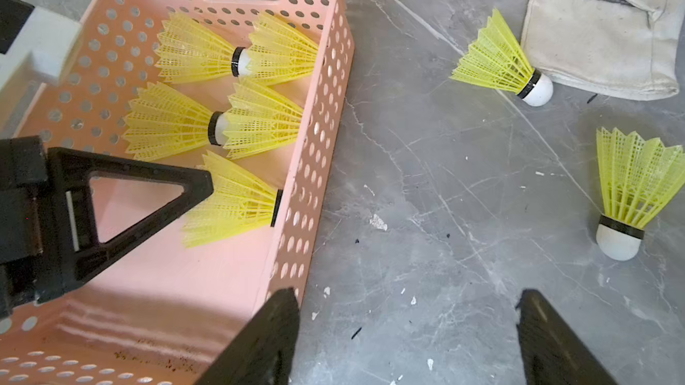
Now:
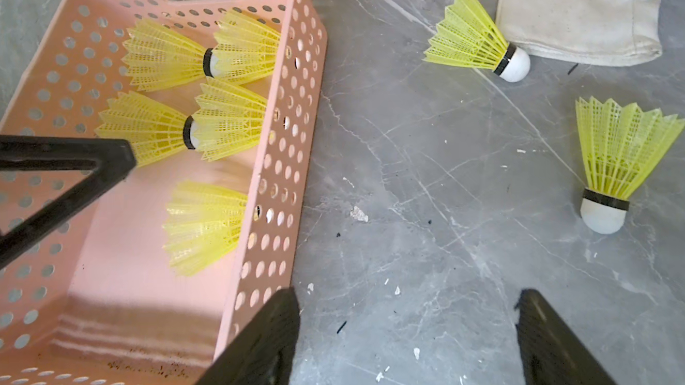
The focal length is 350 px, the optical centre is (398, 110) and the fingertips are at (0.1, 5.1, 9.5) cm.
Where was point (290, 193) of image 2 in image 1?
[313, 197]
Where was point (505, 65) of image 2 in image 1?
[529, 89]
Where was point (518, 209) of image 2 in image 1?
[535, 230]
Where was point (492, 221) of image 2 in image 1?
[509, 239]
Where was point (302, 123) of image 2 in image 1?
[328, 129]
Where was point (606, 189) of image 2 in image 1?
[623, 217]
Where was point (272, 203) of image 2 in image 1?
[299, 207]
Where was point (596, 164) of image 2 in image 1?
[615, 192]
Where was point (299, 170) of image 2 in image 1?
[322, 175]
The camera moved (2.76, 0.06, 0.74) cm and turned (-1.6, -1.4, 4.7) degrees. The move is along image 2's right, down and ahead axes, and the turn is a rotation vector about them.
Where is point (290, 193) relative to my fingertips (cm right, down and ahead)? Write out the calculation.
In image 1: (313, 197)
Lens distortion: small
Corrected for the turn = (313, 197) rotated by (1.6, 1.4, -4.7) degrees = (329, 192)
Parallax in x = 329 − 290 = 39 px
Pixels from centre = 329 − 398 = -69 px
Depth = (focal length × move right − pixels from centre × move ahead) / parallax = (350 × 2.76 − (-69) × 0.74) / 39 = (966 − (-51.06)) / 39 = 1017.06 / 39 = 26.1 cm
Right of the camera ≈ -8.1 cm
Down from the camera ≈ 5.8 cm
Offset = (right, down, depth) − fingertips = (-8.1, 5.8, 26.1) − (0.1, 5.1, 9.5) = (-8.2, 0.7, 16.6) cm
Between the fingers? no
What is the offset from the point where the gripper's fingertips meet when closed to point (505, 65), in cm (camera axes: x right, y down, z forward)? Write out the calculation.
In image 1: (529, 89)
Lens distortion: small
Corrected for the turn = (529, 89) rotated by (1.6, 1.4, -4.7) degrees = (537, 68)
Parallax in x = 537 − 505 = 32 px
Pixels from centre = 537 − 398 = 139 px
Depth = (focal length × move right − pixels from centre × move ahead) / parallax = (350 × 2.76 − 139 × 0.74) / 32 = (966 − 102.86) / 32 = 863.14 / 32 = 27.0 cm
Right of the camera ≈ 8.2 cm
Down from the camera ≈ -3.2 cm
Offset = (right, down, depth) − fingertips = (8.2, -3.2, 27.0) − (0.1, 5.1, 9.5) = (8.1, -8.3, 17.5) cm
Between the fingers? no
